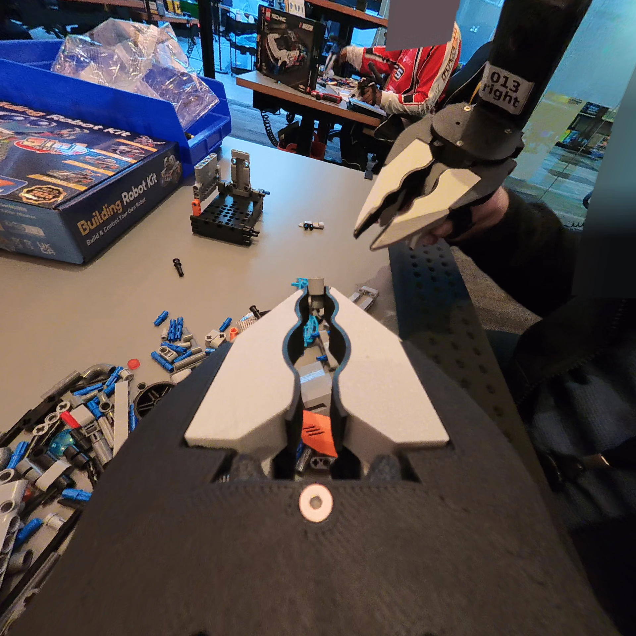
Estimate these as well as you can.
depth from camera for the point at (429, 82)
Approximately 140.6 cm.
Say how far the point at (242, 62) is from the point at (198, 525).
They're about 627.9 cm apart.
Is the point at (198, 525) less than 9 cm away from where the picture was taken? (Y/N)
Y
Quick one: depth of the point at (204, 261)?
It's 31.2 cm away.
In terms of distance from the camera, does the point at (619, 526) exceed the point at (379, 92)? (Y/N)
N
